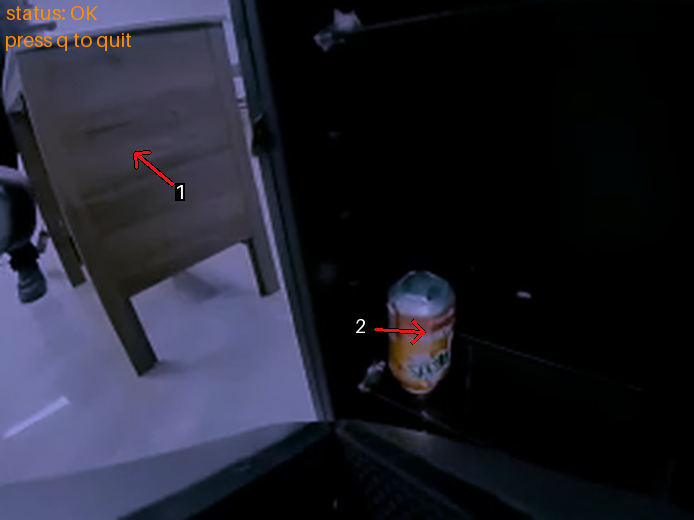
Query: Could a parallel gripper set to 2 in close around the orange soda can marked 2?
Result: No
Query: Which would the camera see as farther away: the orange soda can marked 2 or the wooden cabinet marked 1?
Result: The wooden cabinet
